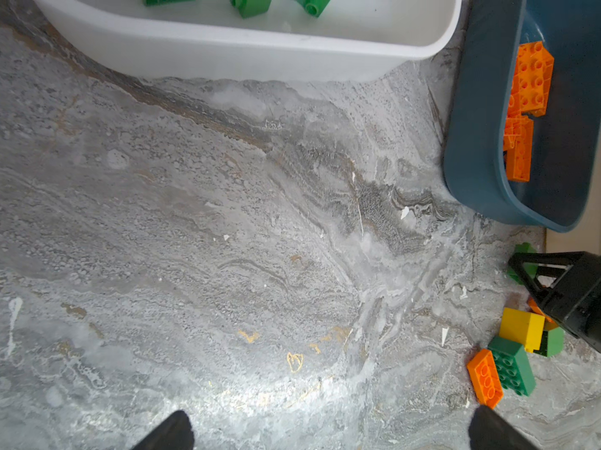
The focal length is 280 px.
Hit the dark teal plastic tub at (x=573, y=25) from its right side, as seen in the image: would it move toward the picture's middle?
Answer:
yes
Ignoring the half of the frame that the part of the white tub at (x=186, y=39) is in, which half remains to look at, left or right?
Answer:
right
